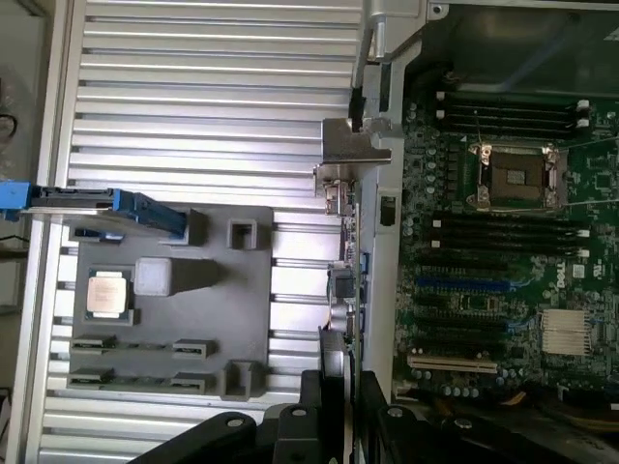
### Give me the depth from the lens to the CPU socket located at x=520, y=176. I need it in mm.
400 millimetres

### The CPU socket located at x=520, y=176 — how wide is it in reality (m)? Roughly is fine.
0.09 metres

